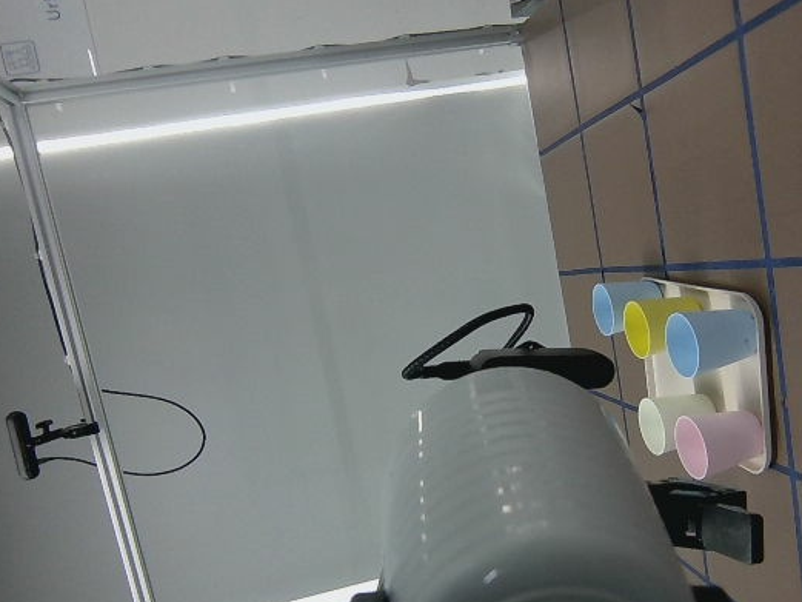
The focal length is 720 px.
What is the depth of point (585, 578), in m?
0.121
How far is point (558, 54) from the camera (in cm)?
122.5
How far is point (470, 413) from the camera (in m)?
0.175
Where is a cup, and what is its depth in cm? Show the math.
Pixel: (716, 442)
Edge pixels: (677, 449), (764, 440)
Size in pixels = sqrt((764 - 677)**2 + (449 - 440)**2) = 87 px
True size ~ 10.3 cm
Depth = focal length * true size / size in pixels = 720 * 10.3 / 87 = 85.2 cm
